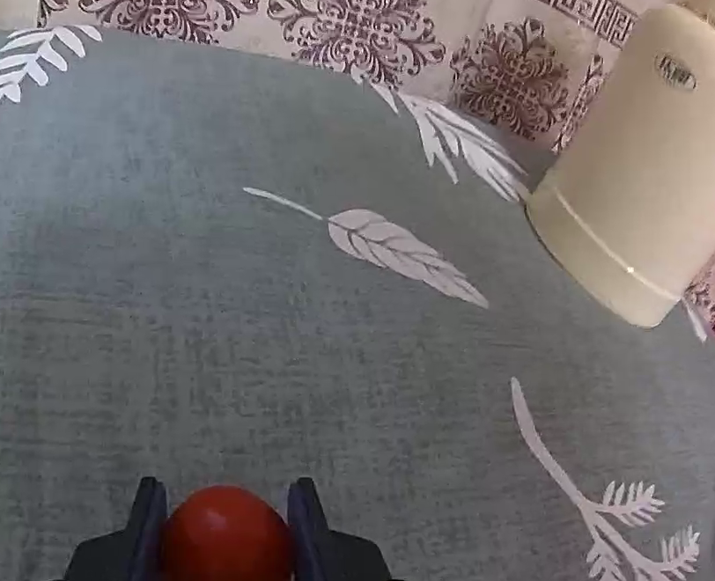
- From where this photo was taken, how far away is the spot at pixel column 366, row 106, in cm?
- 35.0 cm
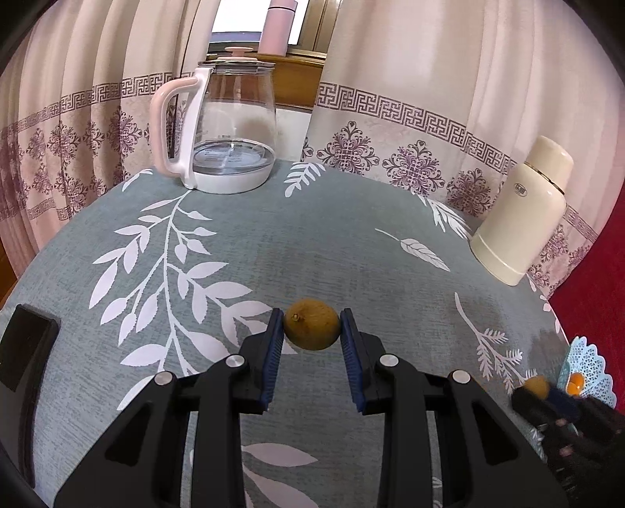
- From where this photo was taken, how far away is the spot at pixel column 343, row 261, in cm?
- 24.8 cm
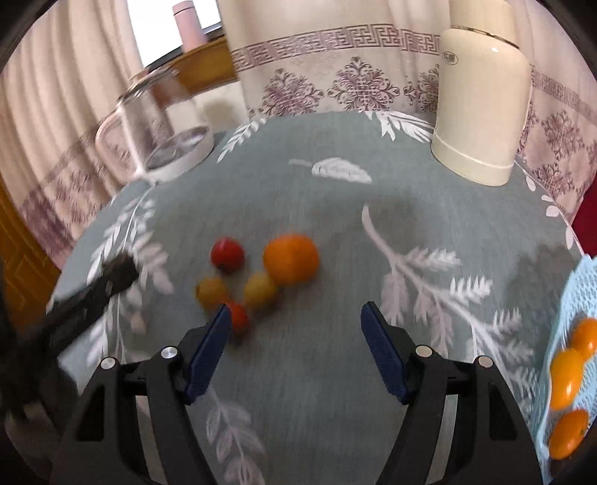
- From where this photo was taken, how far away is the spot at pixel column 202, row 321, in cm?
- 16.4 cm
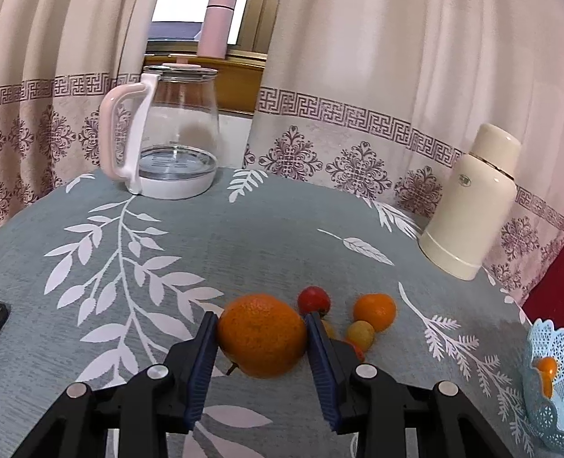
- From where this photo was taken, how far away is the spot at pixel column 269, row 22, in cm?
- 57.2 cm
